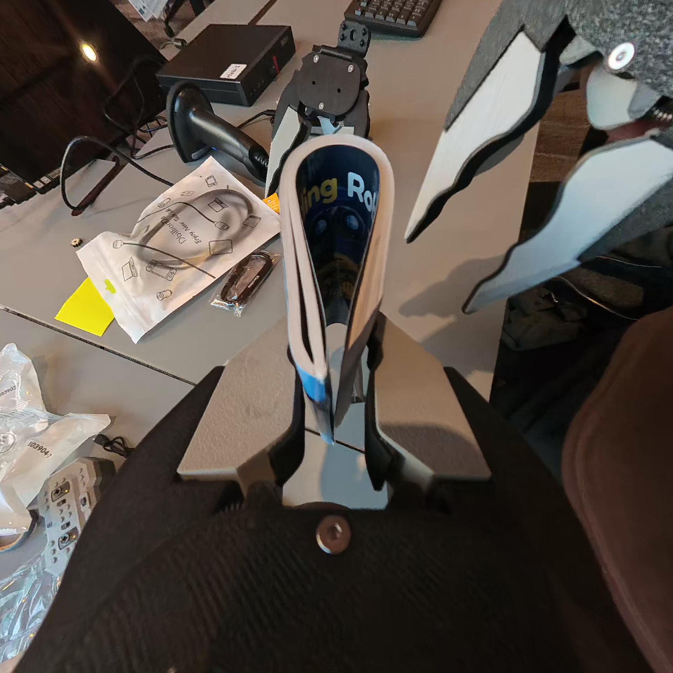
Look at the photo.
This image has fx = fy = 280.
Point 338,248: more than 33 centimetres from the lens or not? Reply YES or NO.
=> NO
Estimate the real-world distance between point 378,472 and point 5,467. (Unit: cm) A rough figure will do. Write numbers in words.
=> Forty centimetres
Point 5,467 — depth? (Unit: cm) A rough figure will do. Write numbers in words.
=> Twenty-eight centimetres
I'd like the distance from the camera to point 379,151. (Unit: cm) A rough figure will do. Write numbers in words.
=> Ten centimetres
Is point 378,472 nearer to the camera than point 117,393, or the other way round?
=> Point 378,472
